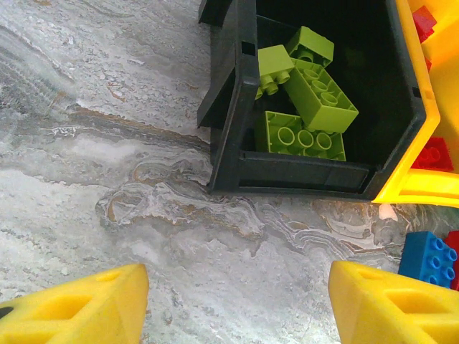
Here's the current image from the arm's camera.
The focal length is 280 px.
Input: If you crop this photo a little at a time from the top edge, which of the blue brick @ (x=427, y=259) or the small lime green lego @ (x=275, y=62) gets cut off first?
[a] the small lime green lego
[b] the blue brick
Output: [a] the small lime green lego
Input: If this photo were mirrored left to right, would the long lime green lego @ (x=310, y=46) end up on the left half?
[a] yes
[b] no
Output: [a] yes
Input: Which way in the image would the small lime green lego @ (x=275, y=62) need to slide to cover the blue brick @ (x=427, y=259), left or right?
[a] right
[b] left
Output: [a] right
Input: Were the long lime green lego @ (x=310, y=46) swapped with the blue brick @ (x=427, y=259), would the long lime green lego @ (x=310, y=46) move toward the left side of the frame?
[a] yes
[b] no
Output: [b] no
